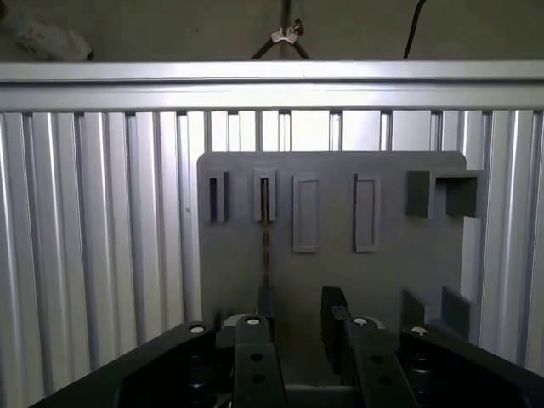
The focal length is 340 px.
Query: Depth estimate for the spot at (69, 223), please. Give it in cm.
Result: Somewhere near 26.6 cm.
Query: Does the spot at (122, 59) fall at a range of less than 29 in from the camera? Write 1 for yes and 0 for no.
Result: 0
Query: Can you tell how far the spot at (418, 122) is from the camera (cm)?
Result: The spot at (418, 122) sits about 25.9 cm away.
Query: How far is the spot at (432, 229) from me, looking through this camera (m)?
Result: It's 0.261 m away.
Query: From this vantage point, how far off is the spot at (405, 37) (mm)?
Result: Estimated at 994 mm.
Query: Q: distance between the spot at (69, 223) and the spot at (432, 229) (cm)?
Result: Best guess: 28.7 cm.
